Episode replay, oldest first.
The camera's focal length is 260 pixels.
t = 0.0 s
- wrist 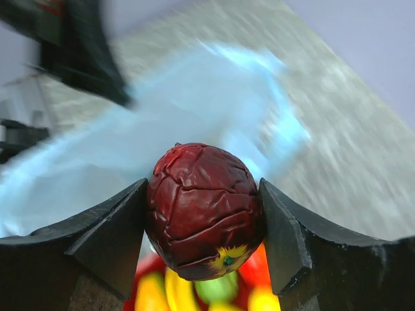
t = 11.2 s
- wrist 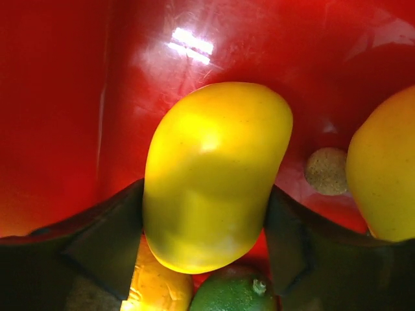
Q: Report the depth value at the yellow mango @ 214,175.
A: Approximately 10.3 cm
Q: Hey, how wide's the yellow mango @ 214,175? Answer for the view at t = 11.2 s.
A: Approximately 5.9 cm
